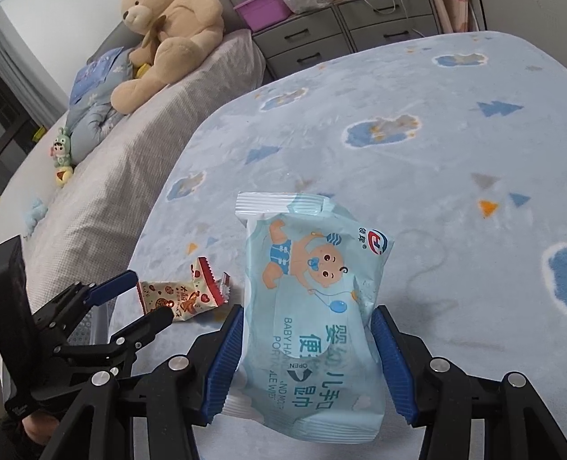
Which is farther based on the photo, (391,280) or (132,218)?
(132,218)

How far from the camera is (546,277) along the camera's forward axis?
11.4 centimetres

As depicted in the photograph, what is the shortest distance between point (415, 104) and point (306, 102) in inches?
6.78

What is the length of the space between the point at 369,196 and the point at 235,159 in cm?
21.8

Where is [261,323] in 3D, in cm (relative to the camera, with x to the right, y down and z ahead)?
(-0.9, 3.5, 10.1)

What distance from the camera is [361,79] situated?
0.359 metres

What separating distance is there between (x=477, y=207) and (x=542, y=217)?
55 millimetres

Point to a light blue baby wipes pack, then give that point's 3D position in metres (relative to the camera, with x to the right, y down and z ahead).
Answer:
(313, 300), at (0.011, 0.027, 0.102)

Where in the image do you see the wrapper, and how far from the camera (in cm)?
(183,295), 23.7 cm

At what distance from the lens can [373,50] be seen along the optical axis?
0.416 meters

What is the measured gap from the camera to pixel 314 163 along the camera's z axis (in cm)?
28.7

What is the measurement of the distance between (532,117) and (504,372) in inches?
9.90

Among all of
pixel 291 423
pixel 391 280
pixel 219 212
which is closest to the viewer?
pixel 291 423

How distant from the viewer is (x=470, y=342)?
0.124 metres

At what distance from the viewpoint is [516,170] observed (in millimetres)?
164

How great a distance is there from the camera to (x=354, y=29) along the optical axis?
106.3 cm

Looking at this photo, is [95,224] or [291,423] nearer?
[291,423]

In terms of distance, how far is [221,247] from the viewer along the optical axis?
280mm

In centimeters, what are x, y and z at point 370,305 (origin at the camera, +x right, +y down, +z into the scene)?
(3.7, 3.2, 11.1)
